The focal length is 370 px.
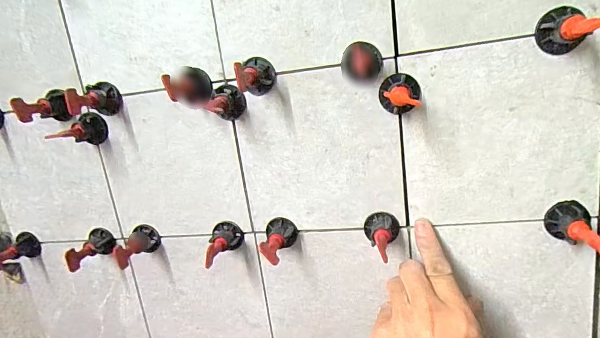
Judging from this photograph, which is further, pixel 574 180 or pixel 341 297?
pixel 341 297

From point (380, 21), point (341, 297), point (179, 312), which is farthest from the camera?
point (179, 312)

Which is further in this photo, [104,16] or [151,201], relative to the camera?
[151,201]

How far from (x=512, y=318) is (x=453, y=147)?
0.170 meters

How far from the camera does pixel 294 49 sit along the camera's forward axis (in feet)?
1.028

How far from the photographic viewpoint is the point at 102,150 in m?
0.375

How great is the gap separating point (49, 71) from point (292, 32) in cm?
24.6

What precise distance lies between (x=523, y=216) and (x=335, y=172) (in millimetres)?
163

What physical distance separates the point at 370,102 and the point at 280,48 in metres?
0.089

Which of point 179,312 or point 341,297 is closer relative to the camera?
point 341,297

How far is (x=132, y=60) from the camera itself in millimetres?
343

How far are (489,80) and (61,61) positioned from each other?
0.387 meters

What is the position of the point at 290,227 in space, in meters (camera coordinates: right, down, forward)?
(-0.010, 0.056, 0.352)

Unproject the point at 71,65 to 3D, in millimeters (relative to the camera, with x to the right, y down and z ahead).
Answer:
(-222, -100, 356)

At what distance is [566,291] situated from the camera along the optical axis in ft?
1.051

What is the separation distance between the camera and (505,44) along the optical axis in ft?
0.925

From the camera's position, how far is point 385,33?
0.295 m

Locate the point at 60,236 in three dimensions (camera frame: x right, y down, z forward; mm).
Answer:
(-272, 77, 417)

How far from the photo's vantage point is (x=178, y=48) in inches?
13.05

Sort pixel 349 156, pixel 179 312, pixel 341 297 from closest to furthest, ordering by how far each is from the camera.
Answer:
pixel 349 156 → pixel 341 297 → pixel 179 312

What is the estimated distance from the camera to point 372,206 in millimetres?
336

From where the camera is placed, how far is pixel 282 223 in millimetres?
355

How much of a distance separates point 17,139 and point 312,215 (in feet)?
1.074
